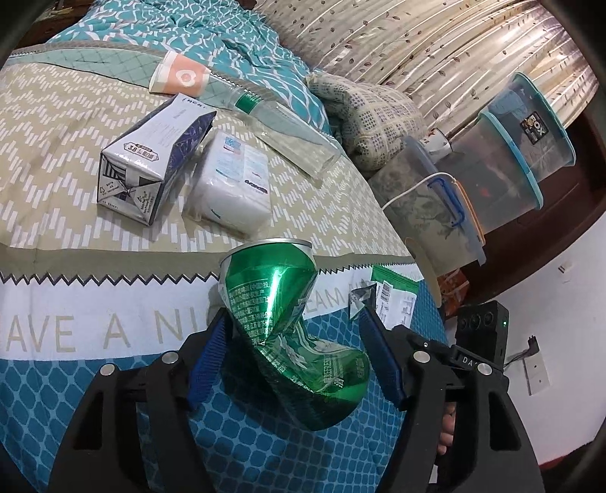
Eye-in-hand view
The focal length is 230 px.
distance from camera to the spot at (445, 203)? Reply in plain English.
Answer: Depth: 0.577 m.
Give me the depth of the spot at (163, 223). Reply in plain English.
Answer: Close to 0.142 m.
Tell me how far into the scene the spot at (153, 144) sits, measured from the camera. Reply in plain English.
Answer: The depth is 0.108 m.
